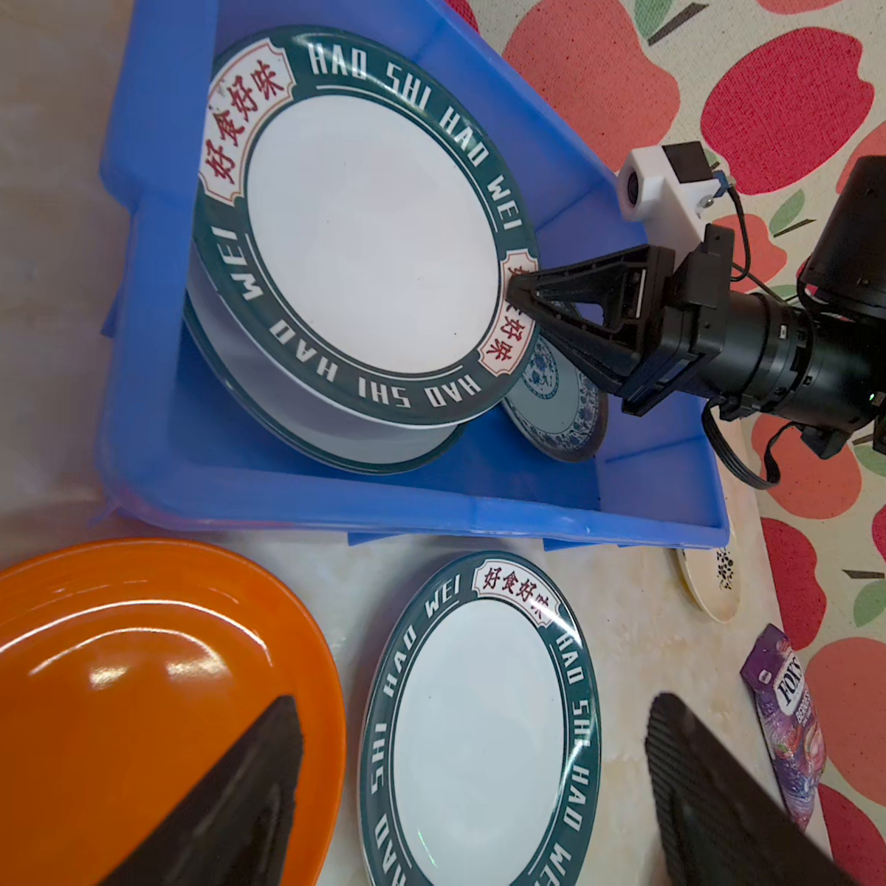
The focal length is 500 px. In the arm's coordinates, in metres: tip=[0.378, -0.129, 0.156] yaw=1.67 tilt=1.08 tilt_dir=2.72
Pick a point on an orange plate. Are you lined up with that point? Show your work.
Orange plate: at (47, 713)
Going straight down, the gripper lands at: (221, 692)
Offset right in the image ≈ -0.050 m
Offset up in the image ≈ -0.003 m
Image right, in the arm's axes = (cos(yaw), sin(yaw)) = (cos(1.67), sin(1.67)) = (-0.099, 0.995)
Image up, in the arm's axes = (-sin(yaw), cos(yaw)) = (-0.995, -0.099)
Move = offset right · image right + offset up · image up = -0.050 · (-0.099, 0.995) + (-0.003) · (-0.995, -0.099) = (0.008, -0.049) m
New position = tip + move = (0.378, -0.129) + (0.008, -0.049) = (0.386, -0.178) m
Distance to move = √(0.008² + (-0.049)²) = 0.050 m
Lined up (within 0.02 m)? 0.050 ≥ 0.02, so no
